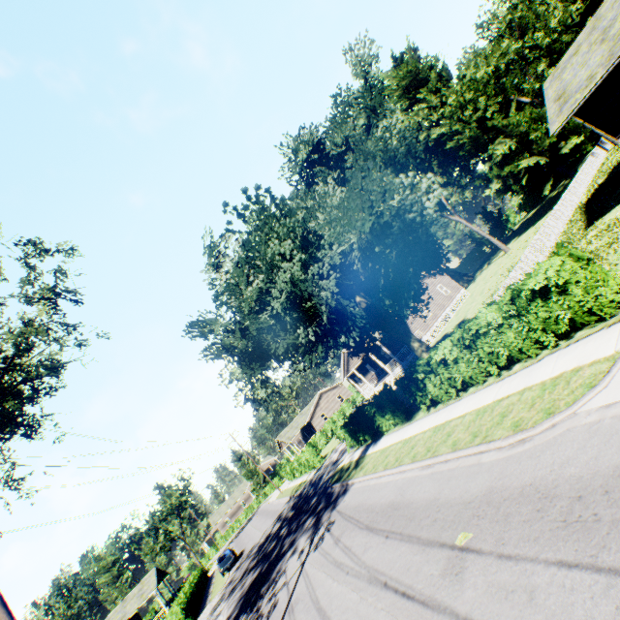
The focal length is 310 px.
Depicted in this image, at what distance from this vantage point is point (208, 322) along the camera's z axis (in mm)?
16766

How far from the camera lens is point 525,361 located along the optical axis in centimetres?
1050

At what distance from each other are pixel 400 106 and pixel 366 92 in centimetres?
585

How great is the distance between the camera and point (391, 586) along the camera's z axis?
7.34 metres

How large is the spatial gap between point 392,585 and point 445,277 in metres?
37.0

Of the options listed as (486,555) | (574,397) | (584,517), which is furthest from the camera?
(574,397)

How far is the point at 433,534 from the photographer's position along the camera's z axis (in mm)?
7527

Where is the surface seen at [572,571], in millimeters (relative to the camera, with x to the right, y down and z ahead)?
(3576, 3563, 4230)

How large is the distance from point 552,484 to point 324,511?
15355 mm

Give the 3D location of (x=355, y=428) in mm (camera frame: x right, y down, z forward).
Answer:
(3217, 8476, 22141)

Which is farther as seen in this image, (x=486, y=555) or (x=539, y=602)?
(x=486, y=555)

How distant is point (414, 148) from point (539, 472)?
45.6 metres

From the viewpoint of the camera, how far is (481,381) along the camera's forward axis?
12086mm

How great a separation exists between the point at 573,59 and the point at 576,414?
17534 mm

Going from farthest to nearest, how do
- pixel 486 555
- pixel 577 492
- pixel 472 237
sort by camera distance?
pixel 472 237 > pixel 486 555 > pixel 577 492

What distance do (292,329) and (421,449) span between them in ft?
22.6

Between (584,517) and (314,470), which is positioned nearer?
(584,517)

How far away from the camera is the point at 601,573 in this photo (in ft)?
12.9

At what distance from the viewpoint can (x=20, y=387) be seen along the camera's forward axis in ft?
62.2

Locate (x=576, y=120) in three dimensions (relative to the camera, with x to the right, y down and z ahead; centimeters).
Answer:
(2626, -1863, 3050)

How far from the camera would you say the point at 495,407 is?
31.4 ft

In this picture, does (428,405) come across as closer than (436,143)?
Yes

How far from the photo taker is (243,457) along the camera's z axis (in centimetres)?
6969
